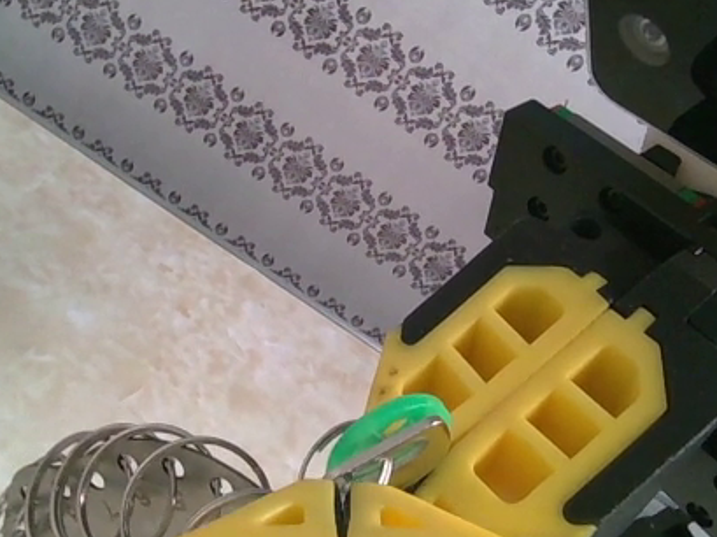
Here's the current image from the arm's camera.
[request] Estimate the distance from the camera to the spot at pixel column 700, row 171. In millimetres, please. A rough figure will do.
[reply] Roughly 145 mm from the viewpoint.
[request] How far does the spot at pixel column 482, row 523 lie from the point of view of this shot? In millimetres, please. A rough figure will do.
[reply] Approximately 116 mm.
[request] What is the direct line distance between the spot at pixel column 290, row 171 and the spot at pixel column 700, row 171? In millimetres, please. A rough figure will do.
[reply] approx 577 mm
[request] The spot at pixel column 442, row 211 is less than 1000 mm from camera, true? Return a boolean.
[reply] true
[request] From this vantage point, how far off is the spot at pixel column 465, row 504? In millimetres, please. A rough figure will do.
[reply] Roughly 118 mm from the viewpoint.
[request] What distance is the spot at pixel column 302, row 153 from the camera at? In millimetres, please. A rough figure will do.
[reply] About 690 mm.
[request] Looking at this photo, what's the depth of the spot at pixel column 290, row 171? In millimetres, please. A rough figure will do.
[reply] 699 mm, roughly.
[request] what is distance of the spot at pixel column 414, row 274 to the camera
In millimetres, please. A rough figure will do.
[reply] The camera is 731 mm from the spot at pixel column 414, row 274.
